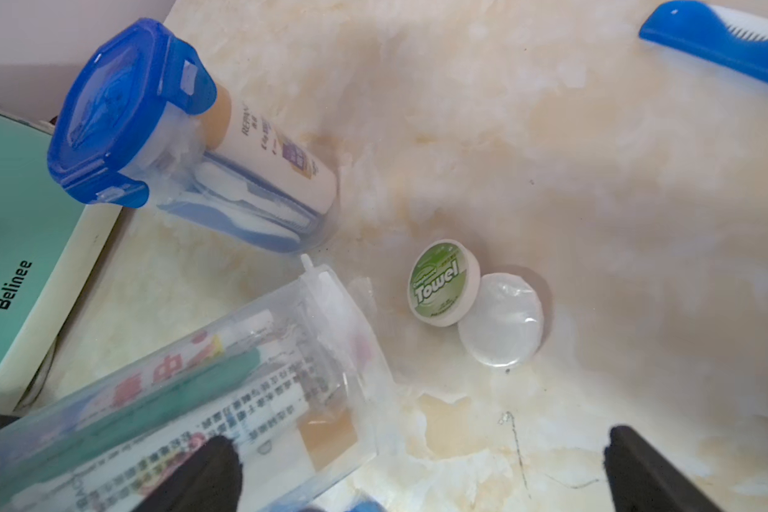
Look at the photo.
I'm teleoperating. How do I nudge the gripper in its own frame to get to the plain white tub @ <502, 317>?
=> 4.1cm to the right, 5.5cm down, 11.4cm forward
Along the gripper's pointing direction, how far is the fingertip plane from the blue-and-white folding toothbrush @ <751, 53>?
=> 16.0cm
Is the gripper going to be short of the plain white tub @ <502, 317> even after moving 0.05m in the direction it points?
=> yes
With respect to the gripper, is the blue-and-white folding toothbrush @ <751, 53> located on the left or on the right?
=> right
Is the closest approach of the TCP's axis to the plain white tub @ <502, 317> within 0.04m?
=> no
